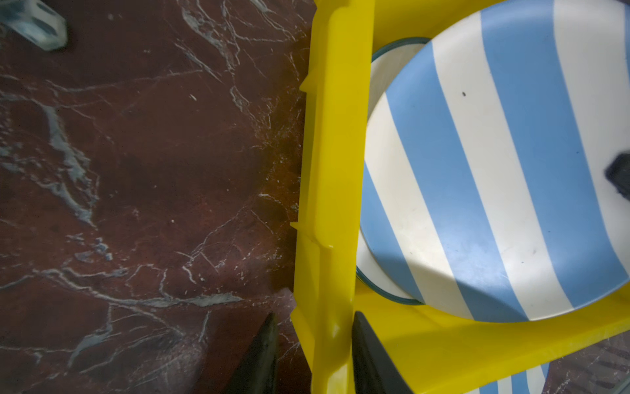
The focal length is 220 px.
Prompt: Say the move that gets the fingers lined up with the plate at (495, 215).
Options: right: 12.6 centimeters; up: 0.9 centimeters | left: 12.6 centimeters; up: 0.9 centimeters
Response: right: 12.6 centimeters; up: 0.9 centimeters

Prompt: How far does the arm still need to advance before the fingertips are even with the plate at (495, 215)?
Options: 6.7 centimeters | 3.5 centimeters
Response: 6.7 centimeters

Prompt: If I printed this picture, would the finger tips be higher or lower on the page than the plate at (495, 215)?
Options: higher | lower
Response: lower

